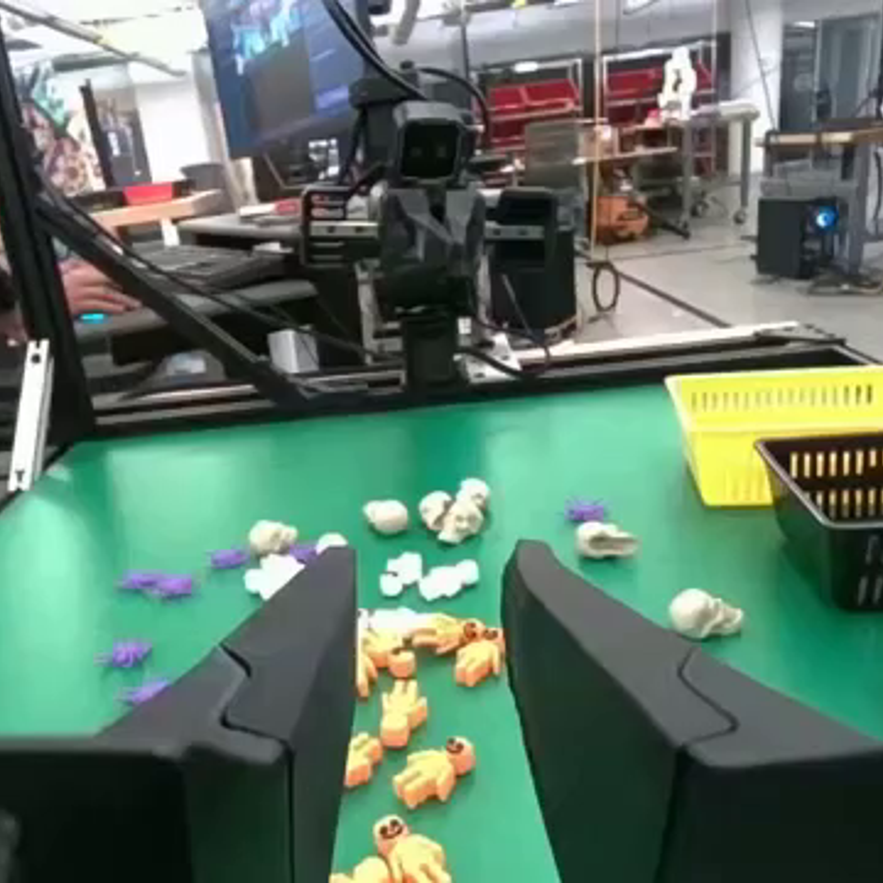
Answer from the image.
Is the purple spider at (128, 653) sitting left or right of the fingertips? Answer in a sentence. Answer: Compared with the jaws, the purple spider at (128, 653) is off to the left.
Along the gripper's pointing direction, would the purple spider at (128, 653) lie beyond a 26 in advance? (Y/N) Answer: N
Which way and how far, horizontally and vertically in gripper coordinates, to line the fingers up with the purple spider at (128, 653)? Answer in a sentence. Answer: The sideways and vertical offset from the gripper's axis to the purple spider at (128, 653) is 5.7 in to the left and 8.8 in down.
